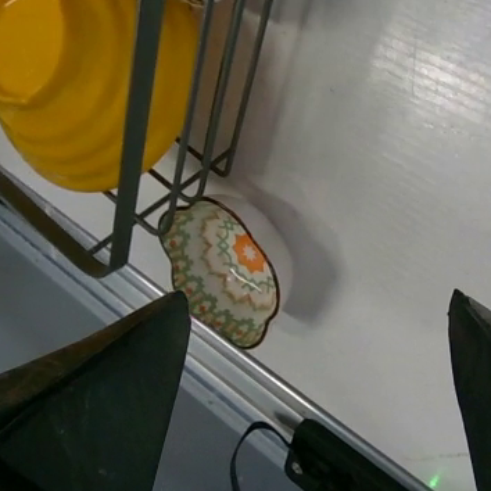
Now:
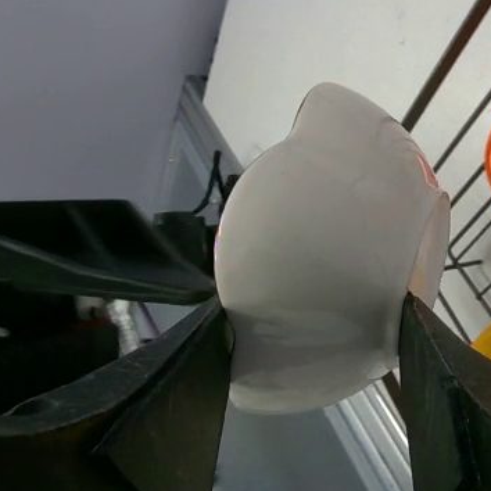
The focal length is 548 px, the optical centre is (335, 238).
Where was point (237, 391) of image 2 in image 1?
moved
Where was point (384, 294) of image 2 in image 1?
moved
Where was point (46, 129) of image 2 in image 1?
out of view
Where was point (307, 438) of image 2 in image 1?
[60, 321]
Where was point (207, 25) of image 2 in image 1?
out of view
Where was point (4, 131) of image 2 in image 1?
out of view
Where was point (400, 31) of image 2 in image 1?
out of view
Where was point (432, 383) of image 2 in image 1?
on the gripper
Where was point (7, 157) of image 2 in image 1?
out of view
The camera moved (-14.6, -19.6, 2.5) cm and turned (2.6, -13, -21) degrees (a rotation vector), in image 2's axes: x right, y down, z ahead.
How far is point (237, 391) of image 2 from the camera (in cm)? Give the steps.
In image 1: it moved, so can't triangulate
Depth: about 14.2 cm
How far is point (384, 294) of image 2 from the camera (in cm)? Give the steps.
In image 1: it moved, so can't triangulate
Depth: about 13.3 cm
